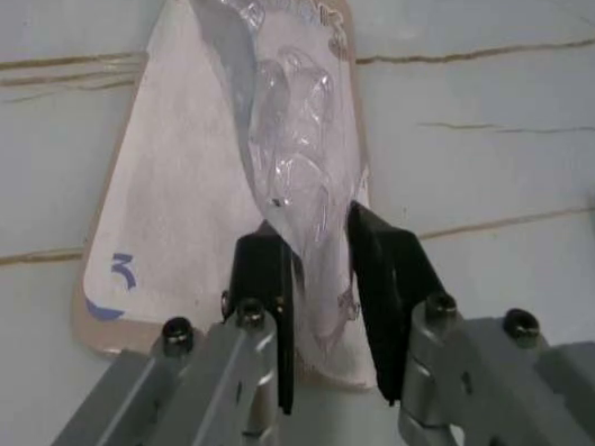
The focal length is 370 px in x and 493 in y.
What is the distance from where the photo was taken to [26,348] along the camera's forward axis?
0.11 metres

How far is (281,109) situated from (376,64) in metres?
0.07

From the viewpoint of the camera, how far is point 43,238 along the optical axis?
12.5cm

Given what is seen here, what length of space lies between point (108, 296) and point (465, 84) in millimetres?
200

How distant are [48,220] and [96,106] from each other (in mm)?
50

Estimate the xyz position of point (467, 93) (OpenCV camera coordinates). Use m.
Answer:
(0.095, -0.054, 0.209)

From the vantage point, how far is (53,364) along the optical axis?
0.347 feet

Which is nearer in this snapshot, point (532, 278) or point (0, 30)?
point (532, 278)

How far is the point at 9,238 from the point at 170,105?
76 mm

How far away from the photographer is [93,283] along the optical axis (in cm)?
12.1

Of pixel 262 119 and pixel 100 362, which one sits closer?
pixel 100 362

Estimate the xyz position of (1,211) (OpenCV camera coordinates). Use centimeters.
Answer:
(-10.8, -0.3, 12.7)

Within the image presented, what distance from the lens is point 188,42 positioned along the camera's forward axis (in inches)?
7.28

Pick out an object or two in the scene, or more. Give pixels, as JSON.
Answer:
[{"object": "white blister card", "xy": [192, 167]}]

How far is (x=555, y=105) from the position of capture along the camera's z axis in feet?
0.71

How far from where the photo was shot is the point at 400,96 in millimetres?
197

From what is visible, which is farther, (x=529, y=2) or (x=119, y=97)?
(x=529, y=2)

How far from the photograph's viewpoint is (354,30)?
8.75 inches
